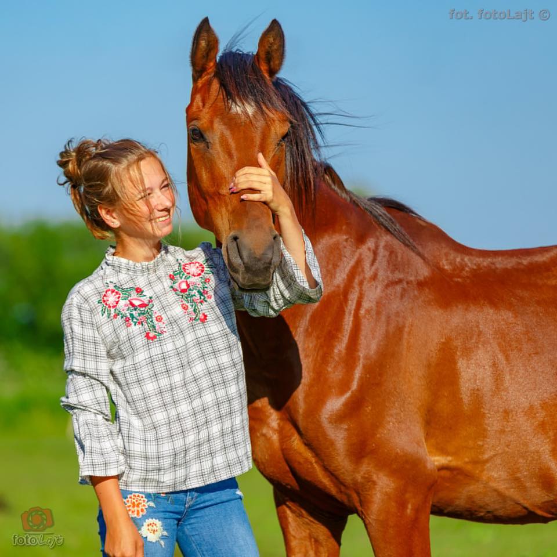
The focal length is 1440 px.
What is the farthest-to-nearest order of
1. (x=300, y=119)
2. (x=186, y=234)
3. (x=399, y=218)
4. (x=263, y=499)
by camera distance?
(x=186, y=234)
(x=263, y=499)
(x=399, y=218)
(x=300, y=119)

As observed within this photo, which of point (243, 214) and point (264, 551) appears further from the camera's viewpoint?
point (264, 551)

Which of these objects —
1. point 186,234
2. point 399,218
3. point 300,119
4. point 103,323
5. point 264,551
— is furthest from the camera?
point 186,234

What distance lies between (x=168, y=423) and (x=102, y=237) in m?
0.89

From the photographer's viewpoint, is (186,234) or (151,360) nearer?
(151,360)

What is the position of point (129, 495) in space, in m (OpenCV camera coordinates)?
(-0.52, 0.76, 5.04)

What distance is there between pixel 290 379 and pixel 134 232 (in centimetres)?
117

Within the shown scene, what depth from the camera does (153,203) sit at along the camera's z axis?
5.41 metres

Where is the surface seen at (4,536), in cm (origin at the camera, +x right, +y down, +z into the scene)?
(-264, 249, 1383)

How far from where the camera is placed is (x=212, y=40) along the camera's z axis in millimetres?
6156

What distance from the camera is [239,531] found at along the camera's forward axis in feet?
17.0

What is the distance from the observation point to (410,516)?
19.8 ft

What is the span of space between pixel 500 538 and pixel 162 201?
10.0 metres

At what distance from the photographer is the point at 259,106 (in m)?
5.78

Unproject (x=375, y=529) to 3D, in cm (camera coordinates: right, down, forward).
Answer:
(40, 105, 600)

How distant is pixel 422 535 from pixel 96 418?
1738 mm

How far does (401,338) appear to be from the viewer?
6426mm

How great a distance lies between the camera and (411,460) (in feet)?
19.8

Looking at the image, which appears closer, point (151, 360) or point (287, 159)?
point (151, 360)

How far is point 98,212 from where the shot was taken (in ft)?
18.2

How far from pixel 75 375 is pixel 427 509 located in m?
1.87

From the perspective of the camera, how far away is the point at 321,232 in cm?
675

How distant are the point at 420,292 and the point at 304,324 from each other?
23.0 inches
